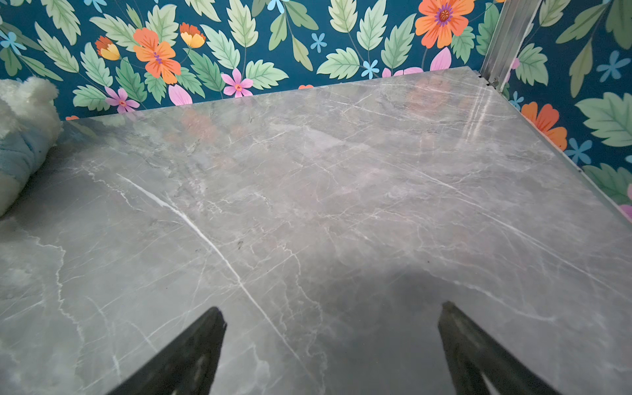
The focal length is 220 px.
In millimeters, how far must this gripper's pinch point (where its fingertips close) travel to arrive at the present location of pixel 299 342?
84

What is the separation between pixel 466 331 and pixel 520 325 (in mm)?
116

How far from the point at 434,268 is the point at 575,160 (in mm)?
266

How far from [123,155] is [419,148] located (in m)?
0.437

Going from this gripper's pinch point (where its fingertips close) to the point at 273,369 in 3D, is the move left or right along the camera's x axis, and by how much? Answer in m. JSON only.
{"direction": "left", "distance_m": 0.037}

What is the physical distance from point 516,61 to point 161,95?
63.5cm

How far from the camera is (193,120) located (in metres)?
0.391

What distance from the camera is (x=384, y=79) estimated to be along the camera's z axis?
1.314 ft

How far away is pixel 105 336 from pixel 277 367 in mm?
148

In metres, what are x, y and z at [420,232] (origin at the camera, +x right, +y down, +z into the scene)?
(0.086, 0.034, 0.202)

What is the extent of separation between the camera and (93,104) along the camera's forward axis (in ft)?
1.448

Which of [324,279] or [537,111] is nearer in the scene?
[324,279]

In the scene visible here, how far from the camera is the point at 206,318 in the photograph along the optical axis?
8.3 centimetres

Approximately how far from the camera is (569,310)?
152mm

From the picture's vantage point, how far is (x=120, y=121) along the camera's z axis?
0.425 meters

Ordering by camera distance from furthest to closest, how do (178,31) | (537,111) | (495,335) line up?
(178,31), (537,111), (495,335)

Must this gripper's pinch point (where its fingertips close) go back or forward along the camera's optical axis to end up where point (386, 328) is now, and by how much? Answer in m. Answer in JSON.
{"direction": "forward", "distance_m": 0.063}

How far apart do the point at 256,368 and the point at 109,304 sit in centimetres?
15.0

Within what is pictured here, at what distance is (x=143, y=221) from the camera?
0.252m

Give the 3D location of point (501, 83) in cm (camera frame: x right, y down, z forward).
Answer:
(29.4, -17.1, 37.2)

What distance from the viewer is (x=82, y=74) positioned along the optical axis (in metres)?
0.402

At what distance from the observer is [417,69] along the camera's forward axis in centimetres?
39.2

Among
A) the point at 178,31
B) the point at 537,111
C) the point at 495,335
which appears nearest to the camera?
the point at 495,335

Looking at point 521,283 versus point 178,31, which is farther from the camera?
point 178,31

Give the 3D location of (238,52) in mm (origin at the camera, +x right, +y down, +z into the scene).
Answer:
(-150, -223, 377)

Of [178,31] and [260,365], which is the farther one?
[178,31]

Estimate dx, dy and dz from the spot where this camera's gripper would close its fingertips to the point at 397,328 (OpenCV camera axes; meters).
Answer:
(0.050, 0.040, 0.063)
